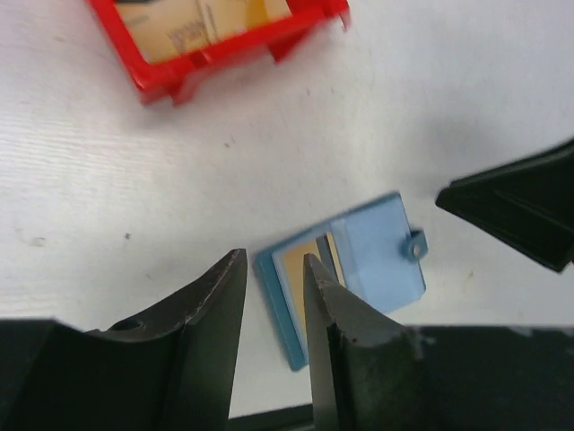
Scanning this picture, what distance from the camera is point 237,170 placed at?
0.898 ft

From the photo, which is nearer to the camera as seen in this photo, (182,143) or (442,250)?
(182,143)

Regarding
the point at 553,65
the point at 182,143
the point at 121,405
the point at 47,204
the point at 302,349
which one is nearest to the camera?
the point at 121,405

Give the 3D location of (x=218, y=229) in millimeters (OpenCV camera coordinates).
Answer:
(-51, 8, 269)

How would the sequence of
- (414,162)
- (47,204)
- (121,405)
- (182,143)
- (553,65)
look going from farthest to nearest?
1. (553,65)
2. (414,162)
3. (182,143)
4. (47,204)
5. (121,405)

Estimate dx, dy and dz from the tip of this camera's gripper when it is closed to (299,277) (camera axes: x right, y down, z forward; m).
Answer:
(0.016, 0.029, 0.133)

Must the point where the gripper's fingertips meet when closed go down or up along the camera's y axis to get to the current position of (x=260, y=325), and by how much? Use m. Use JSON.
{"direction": "down", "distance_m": 0.068}

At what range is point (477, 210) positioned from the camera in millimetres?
223

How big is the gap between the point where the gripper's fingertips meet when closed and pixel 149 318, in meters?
0.08

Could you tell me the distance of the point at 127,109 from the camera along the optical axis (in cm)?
24.2

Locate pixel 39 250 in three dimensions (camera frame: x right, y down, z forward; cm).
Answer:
(-15.7, 2.0, 22.3)

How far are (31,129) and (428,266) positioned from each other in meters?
0.35

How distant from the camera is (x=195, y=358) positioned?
6.8cm

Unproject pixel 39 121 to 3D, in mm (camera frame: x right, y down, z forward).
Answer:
(-156, -62, 221)

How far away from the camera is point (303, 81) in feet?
0.96

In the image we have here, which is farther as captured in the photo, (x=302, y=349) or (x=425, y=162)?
(x=425, y=162)

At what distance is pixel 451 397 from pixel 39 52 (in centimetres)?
28.2

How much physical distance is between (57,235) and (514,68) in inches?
18.92

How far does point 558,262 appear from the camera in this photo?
19.4cm

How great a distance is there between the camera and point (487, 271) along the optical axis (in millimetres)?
388

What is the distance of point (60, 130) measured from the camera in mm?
226

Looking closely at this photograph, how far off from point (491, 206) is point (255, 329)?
0.629ft

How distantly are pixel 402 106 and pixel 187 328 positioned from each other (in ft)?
1.06

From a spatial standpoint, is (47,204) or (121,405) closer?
(121,405)

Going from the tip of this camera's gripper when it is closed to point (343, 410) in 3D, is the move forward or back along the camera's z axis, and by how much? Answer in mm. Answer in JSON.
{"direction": "back", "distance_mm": 93}

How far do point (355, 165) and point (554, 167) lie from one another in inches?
5.94

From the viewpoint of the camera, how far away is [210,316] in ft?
0.27
